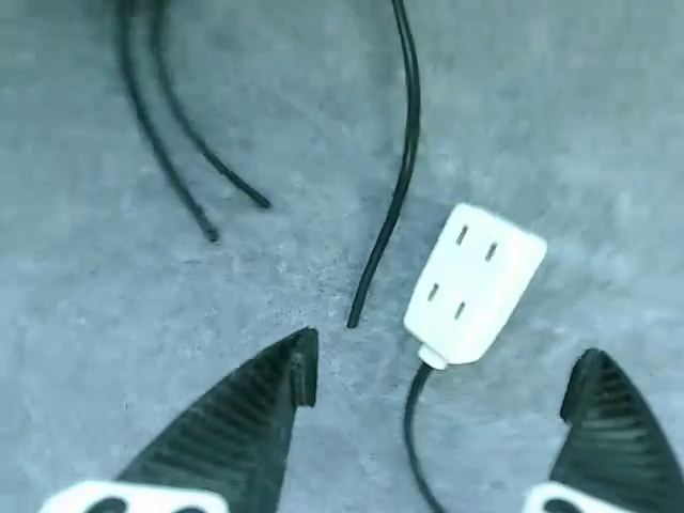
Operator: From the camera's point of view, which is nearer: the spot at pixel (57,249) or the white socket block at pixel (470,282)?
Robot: The white socket block at pixel (470,282).
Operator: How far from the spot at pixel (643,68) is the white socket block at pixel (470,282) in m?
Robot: 0.093 m.
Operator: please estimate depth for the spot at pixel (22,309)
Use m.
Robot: 0.227 m.
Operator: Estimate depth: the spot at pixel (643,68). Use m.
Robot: 0.163 m.
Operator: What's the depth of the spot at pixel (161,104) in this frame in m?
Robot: 0.194 m.
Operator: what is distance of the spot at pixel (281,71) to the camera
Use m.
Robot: 0.184 m.
